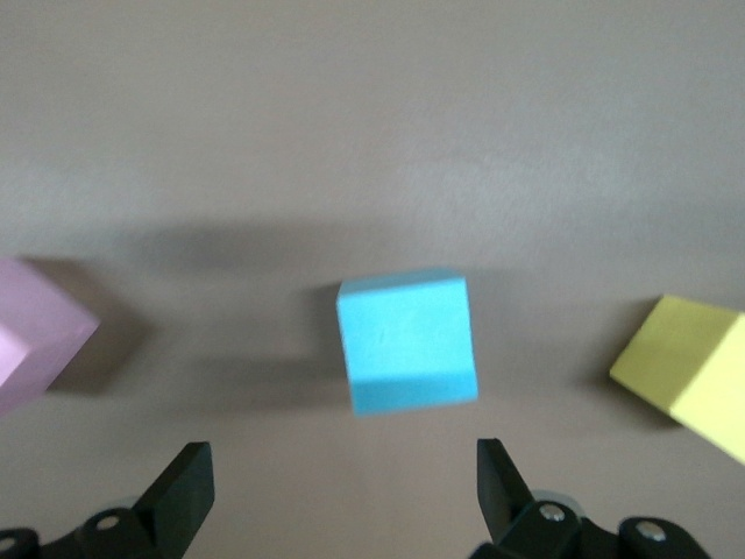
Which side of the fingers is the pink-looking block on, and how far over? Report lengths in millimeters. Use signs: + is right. -162
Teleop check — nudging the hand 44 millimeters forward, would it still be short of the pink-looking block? yes
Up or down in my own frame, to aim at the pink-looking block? up
